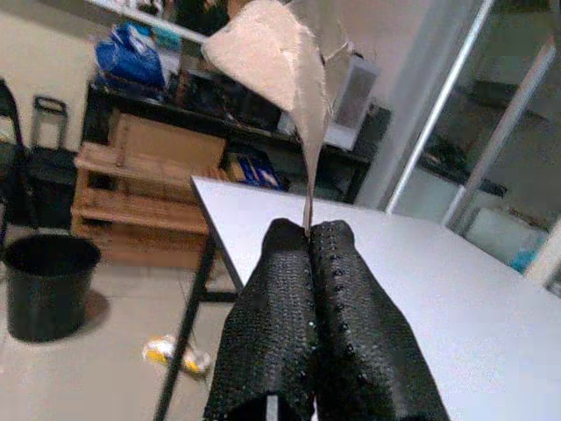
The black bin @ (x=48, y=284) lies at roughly eighty-seven centimetres from the camera.
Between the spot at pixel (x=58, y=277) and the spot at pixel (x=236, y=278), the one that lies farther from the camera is the spot at pixel (x=58, y=277).
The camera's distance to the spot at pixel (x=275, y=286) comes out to six centimetres.
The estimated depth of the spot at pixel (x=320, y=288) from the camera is seven centimetres.
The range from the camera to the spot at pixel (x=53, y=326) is ninety-four centimetres.
